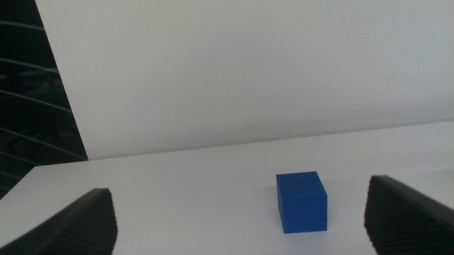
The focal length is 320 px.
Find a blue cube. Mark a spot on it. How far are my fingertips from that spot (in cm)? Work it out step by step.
Where the fingertips would meet: at (240, 206), depth ~ 11.9 cm
Blue cube: at (301, 202), depth ~ 35.3 cm
Ahead = object depth - fingertip depth = 35.3 - 11.9 = 23.4 cm
Right of the fingertips ~ 7.5 cm
Down from the fingertips ~ 5.2 cm
Straight-line distance = sqrt(ahead**2 + right**2 + down**2) = sqrt(23.4**2 + 7.5**2 + 5.2**2) = 25.1 cm
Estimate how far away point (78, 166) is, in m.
0.594
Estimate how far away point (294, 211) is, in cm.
35.8
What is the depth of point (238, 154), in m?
0.563
